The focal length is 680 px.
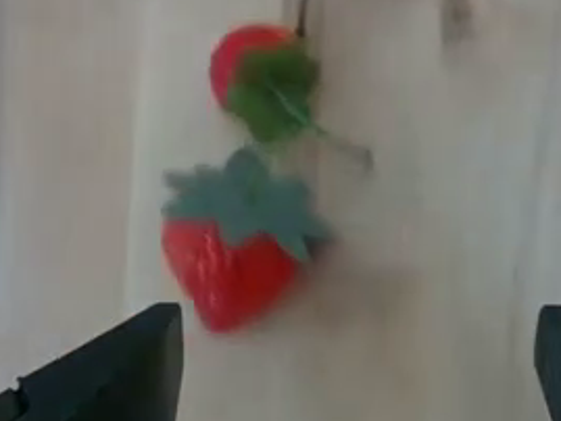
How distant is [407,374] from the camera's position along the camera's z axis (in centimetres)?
16.9

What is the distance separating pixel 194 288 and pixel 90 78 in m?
0.083

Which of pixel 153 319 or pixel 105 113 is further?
pixel 105 113

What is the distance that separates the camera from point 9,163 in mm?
212

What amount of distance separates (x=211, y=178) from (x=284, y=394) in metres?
0.060

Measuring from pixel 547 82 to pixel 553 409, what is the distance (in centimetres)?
9.7

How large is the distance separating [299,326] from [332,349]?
11mm

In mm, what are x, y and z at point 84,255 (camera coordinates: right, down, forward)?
(-57, 13, 200)

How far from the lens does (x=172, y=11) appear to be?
0.202 meters

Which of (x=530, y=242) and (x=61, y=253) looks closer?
(x=530, y=242)

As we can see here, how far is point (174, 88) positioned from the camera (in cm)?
19.9

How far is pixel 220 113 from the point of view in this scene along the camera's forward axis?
0.193m

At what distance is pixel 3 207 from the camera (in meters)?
0.210

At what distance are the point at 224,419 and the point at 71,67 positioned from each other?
0.115 meters

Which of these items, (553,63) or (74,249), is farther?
(74,249)

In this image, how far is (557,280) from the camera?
16.2cm

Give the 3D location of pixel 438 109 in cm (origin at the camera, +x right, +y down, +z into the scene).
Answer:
(4.1, -2.6, 17.6)

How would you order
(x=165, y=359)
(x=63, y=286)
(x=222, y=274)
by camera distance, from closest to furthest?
(x=165, y=359)
(x=222, y=274)
(x=63, y=286)

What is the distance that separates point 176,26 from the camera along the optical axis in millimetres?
201

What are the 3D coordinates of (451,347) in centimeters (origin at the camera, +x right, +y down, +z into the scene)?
(4.3, 3.4, 16.7)

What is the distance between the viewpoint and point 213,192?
0.167 m

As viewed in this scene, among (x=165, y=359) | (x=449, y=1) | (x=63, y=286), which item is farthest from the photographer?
(x=63, y=286)

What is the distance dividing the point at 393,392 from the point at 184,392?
57 mm
